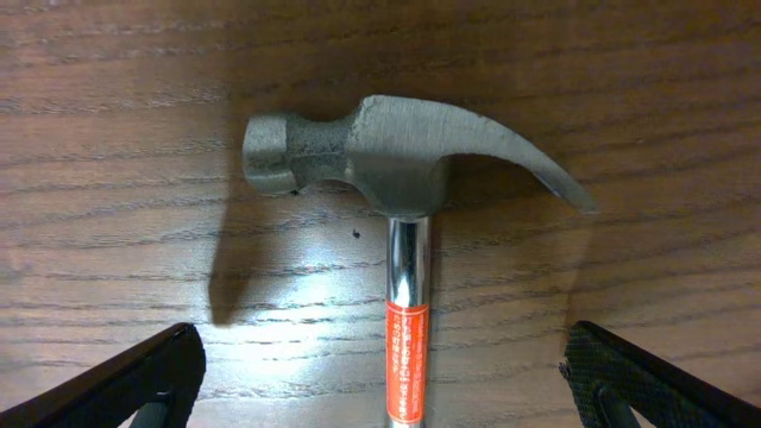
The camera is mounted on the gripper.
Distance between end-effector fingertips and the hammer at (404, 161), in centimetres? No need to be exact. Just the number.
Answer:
5
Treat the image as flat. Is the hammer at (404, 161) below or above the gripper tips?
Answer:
above
